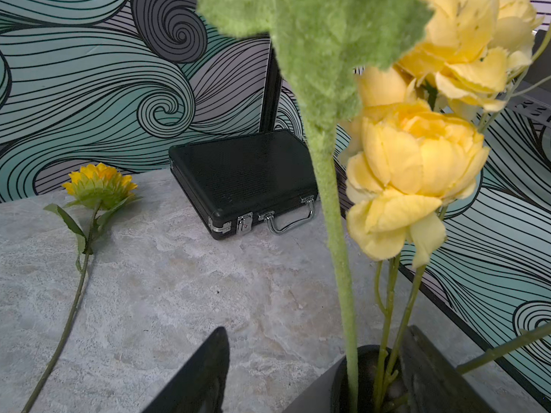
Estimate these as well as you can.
Which is farther from the spot the photo was taken from, the black case seen at <247, 183> or the surface at <544, 151>? Answer: black case seen at <247, 183>
How much distance separates the camera from the surface at <513, 152>? (in inches) Answer: 12.9
Using depth, how far is the black case seen at <247, 183> from the surface at <544, 151>? (in inches) Answer: 18.5
Looking at this photo, what's the depth of the pale yellow rose spray seen at <412, 175>? (in inches) Answer: 3.6
From where the camera stands, is the surface at <304, 58> or the surface at <172, 142> closer? Answer: surface at <304, 58>
